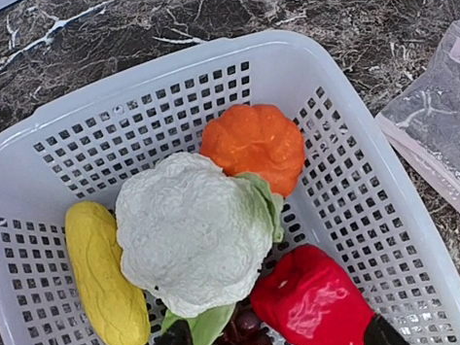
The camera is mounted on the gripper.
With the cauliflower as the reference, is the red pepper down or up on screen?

down

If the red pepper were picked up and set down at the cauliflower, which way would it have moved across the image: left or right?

left

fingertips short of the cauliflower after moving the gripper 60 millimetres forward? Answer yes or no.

yes

